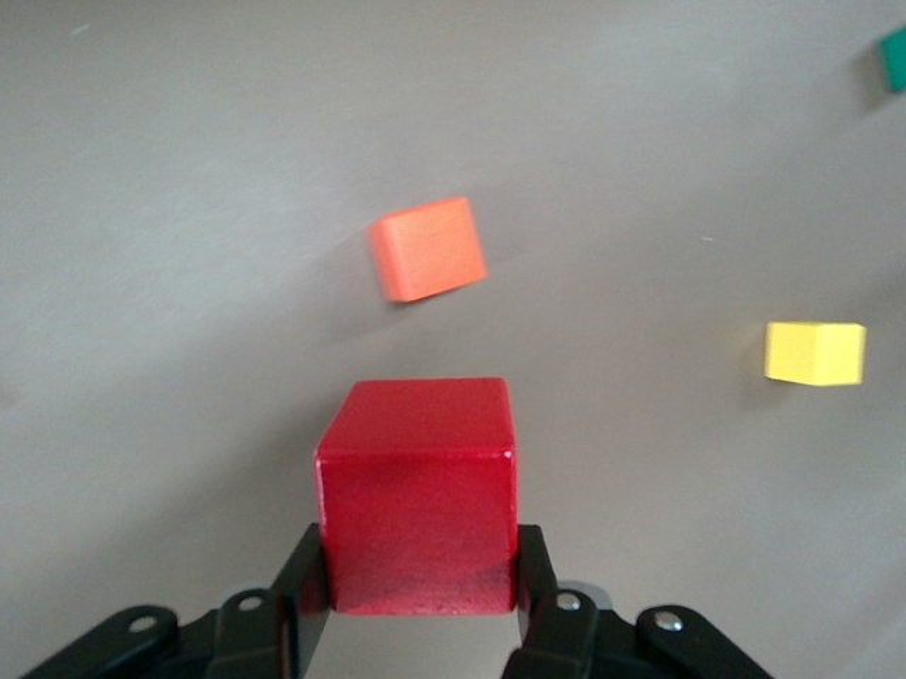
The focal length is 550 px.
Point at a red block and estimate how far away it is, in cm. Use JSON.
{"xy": [416, 453], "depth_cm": 13.1}
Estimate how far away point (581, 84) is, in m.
0.392
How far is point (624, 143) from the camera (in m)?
0.409
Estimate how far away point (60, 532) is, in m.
0.302
